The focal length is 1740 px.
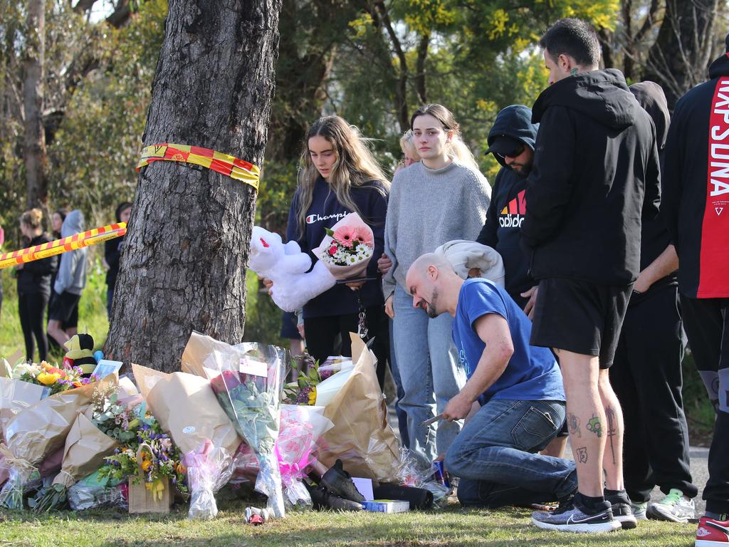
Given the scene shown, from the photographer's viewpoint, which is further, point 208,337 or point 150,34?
point 150,34

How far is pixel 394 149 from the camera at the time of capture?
19781 mm

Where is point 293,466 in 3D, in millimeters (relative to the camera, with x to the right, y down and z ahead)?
(-310, 847, 7648)

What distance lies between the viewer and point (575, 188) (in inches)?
277

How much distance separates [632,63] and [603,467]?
16358 mm

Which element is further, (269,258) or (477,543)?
(269,258)

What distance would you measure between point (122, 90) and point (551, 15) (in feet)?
54.2

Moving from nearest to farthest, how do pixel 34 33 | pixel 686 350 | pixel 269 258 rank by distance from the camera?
pixel 269 258, pixel 686 350, pixel 34 33

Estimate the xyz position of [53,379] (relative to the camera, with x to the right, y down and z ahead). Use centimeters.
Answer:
(-143, 49, 803)

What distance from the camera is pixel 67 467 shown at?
7.36m

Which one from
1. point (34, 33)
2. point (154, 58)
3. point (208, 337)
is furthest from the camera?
point (34, 33)

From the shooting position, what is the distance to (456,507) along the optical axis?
837 centimetres

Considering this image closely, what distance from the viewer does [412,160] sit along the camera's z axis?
11531mm

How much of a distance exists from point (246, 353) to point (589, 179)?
177 cm

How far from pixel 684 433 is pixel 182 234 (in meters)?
2.68

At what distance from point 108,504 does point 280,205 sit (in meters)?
12.1

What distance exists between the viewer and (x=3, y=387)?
25.8 ft

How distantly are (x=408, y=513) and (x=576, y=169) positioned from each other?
177 cm

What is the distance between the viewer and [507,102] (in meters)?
19.9

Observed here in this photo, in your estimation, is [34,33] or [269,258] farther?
[34,33]

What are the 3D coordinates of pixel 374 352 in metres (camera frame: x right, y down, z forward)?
(0.06, 0.51, 11.21)

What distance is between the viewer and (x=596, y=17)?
18250 mm

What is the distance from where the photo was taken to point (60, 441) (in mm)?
7512
